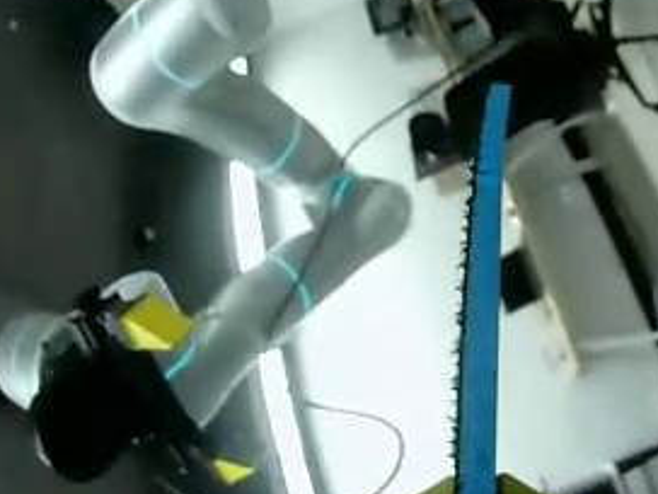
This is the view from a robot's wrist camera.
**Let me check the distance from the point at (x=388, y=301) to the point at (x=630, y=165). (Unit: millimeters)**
About 1759 millimeters, straight-line.

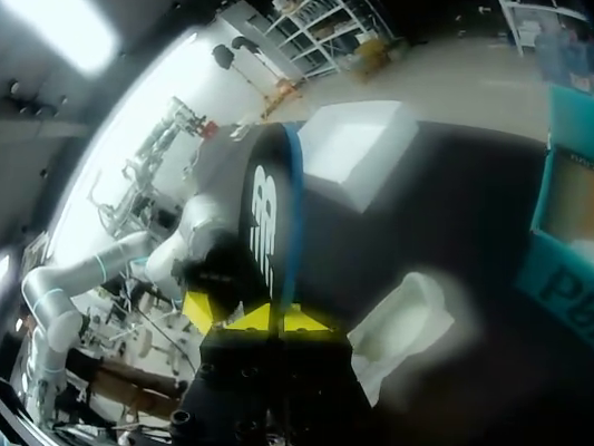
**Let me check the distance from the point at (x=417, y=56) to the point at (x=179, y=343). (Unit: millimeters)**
About 4579 millimeters, straight-line.

